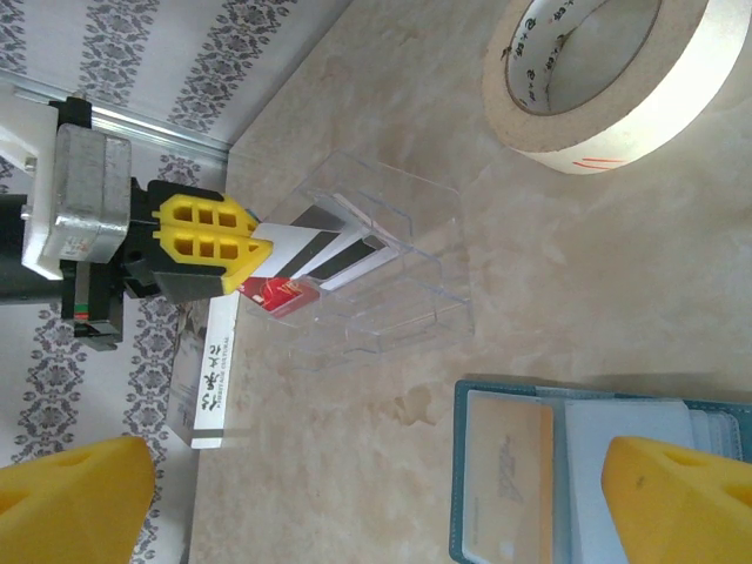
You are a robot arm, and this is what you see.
Is the gold card at (508, 516) left or right of the robot hand? Right.
How much does the wrist need to advance for the fingertips to be even with the gold card at (508, 516)? Answer in inches. 4 inches.
